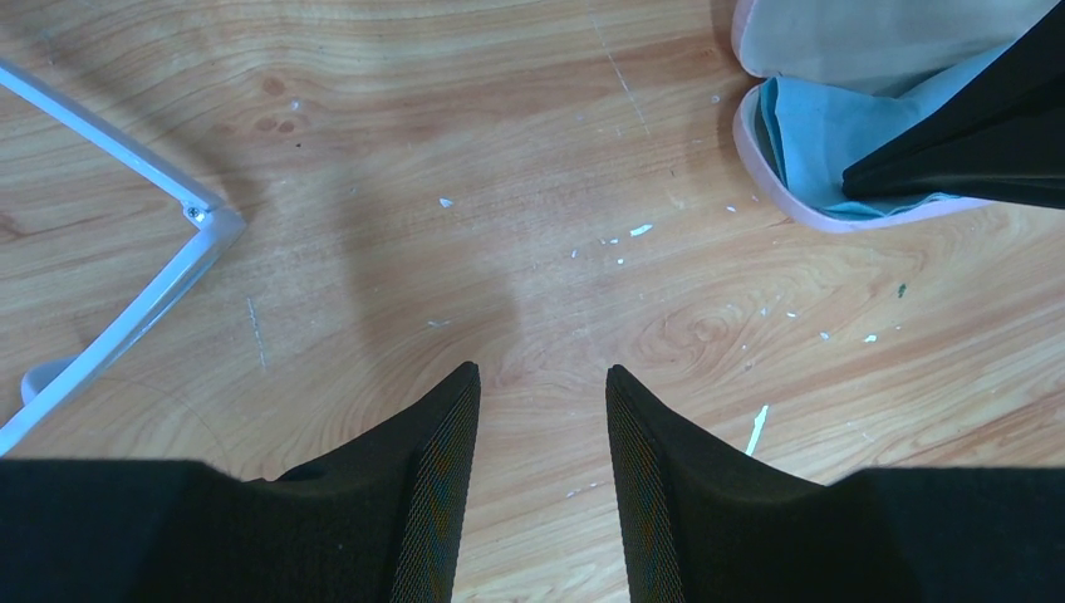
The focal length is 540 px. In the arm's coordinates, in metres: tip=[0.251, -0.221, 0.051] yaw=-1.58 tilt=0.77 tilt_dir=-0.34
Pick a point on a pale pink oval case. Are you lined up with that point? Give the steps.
Pale pink oval case: pixel (867, 47)
Where the gripper would land if lowered straight down: (504, 340)
Gap right in the image ~ 0.132 m
Gap up in the image ~ 0.107 m
Image right, in the arm's axes = (cos(yaw), sin(yaw)) = (cos(-1.58), sin(-1.58)) = (-0.009, -1.000)
Image up, in the arm's axes = (-sin(yaw), cos(yaw)) = (1.000, -0.009)
Move = gap right * image right + gap up * image up = 0.132 * (-0.009, -1.000) + 0.107 * (1.000, -0.009) = (0.106, -0.133) m
New position = tip + move = (0.251, -0.221) + (0.106, -0.133) = (0.357, -0.354) m
Length of the move = sqrt(0.106**2 + (-0.133)**2) = 0.170 m
Lined up (within 0.02 m)? 0.170 >= 0.02, so no
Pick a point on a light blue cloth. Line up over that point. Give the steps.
Light blue cloth: pixel (830, 124)
Where the gripper would land if lowered straight down: (504, 340)
Gap right in the image ~ 0.111 m
Gap up in the image ~ 0.077 m
Image right, in the arm's axes = (cos(yaw), sin(yaw)) = (cos(-1.58), sin(-1.58)) = (-0.009, -1.000)
Image up, in the arm's axes = (-sin(yaw), cos(yaw)) = (1.000, -0.009)
Move = gap right * image right + gap up * image up = 0.111 * (-0.009, -1.000) + 0.077 * (1.000, -0.009) = (0.076, -0.112) m
New position = tip + move = (0.251, -0.221) + (0.076, -0.112) = (0.327, -0.333) m
Length of the move = sqrt(0.076**2 + (-0.112)**2) = 0.135 m
Already lined up (within 0.02 m)? 0.135 >= 0.02, so no
